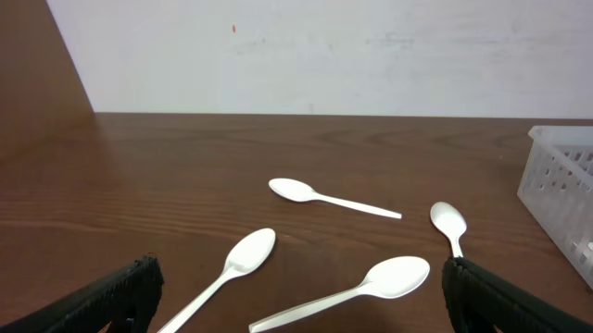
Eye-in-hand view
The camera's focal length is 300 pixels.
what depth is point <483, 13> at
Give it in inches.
The depth is 18.8 inches.
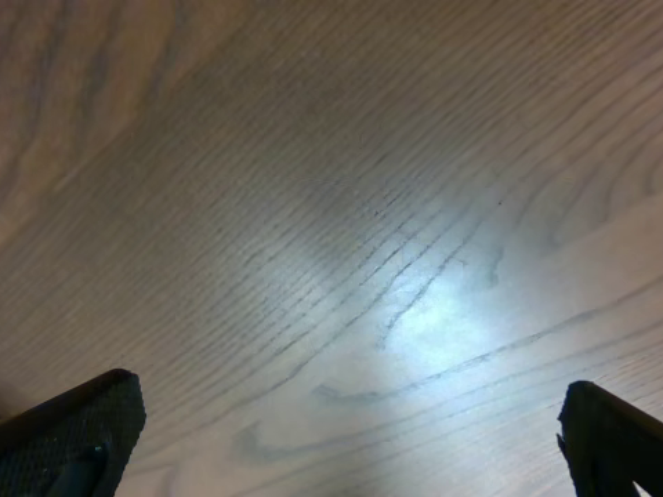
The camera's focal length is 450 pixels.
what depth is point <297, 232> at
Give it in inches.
The depth is 9.2 inches.
